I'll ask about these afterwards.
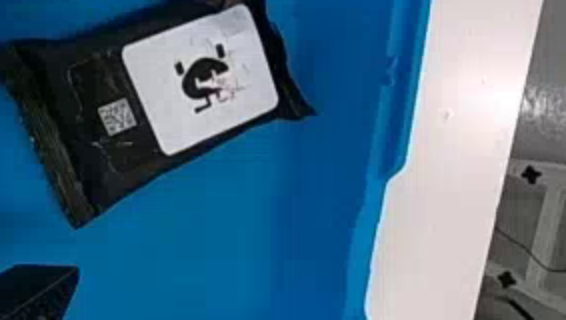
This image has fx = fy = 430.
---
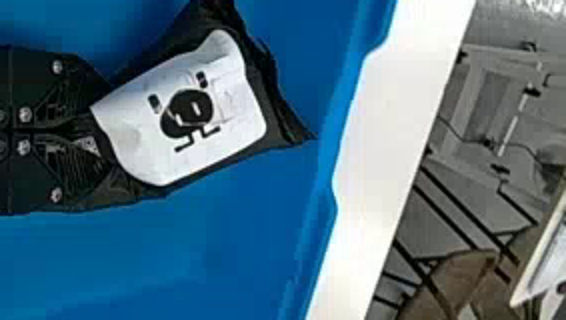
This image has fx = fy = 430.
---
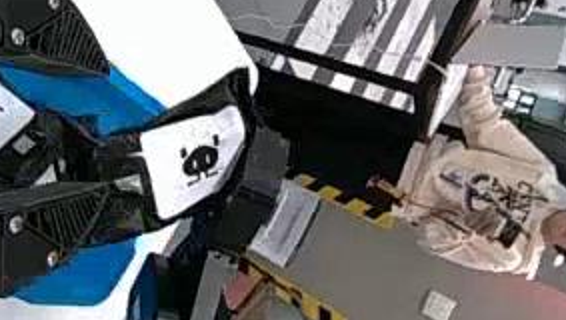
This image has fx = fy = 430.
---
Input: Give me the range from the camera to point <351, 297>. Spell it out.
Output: Two hundred thirty-eight centimetres.
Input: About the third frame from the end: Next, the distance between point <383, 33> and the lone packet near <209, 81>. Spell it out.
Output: Nine centimetres.
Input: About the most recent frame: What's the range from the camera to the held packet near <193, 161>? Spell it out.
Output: Twenty-five centimetres.
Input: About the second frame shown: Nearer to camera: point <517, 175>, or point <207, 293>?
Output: Point <207, 293>.
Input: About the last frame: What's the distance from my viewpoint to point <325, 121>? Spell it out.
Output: One hundred seventy-five centimetres.
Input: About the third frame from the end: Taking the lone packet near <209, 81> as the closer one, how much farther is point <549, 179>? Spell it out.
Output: Eighty-seven centimetres.
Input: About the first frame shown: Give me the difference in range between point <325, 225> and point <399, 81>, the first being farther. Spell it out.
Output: Three centimetres.
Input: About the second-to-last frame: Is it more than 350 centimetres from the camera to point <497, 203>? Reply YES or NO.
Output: NO.
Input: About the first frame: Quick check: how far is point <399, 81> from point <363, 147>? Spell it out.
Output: Four centimetres.
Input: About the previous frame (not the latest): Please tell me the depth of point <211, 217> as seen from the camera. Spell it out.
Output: Twenty-nine centimetres.
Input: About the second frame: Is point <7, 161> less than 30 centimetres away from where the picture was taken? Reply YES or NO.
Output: YES.
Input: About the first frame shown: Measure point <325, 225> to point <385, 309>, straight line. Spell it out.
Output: Fourteen centimetres.
